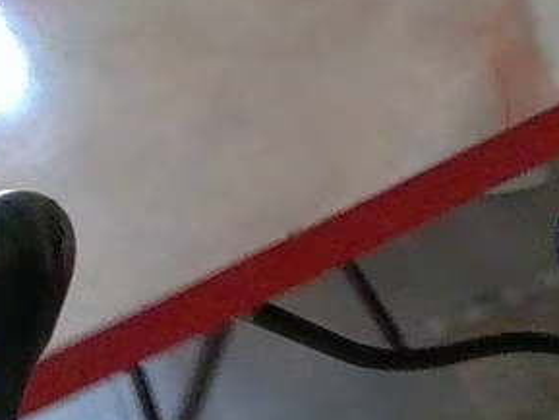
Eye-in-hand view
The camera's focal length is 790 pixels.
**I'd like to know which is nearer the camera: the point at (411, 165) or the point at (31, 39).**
The point at (411, 165).

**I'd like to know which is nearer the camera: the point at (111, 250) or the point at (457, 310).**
The point at (111, 250).

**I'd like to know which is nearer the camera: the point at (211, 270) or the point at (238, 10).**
The point at (211, 270).

